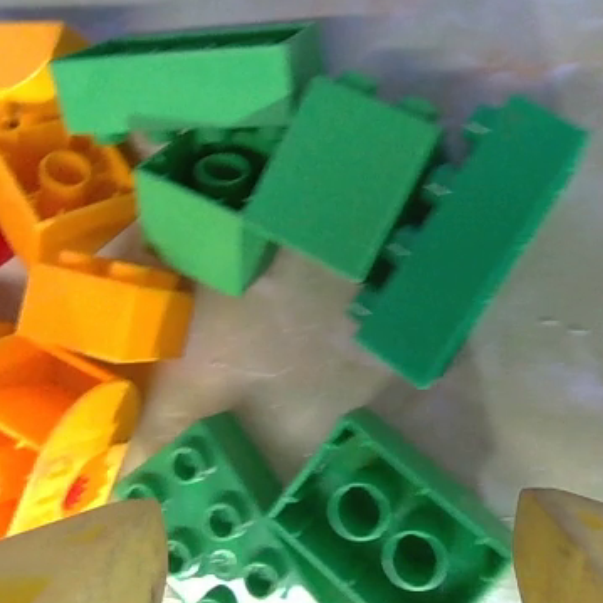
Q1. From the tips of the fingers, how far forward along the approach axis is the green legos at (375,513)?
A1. About 0.045 m.

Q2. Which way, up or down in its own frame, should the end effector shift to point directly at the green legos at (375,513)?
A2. Down.

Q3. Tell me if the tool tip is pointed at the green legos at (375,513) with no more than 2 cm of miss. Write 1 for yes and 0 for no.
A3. 0

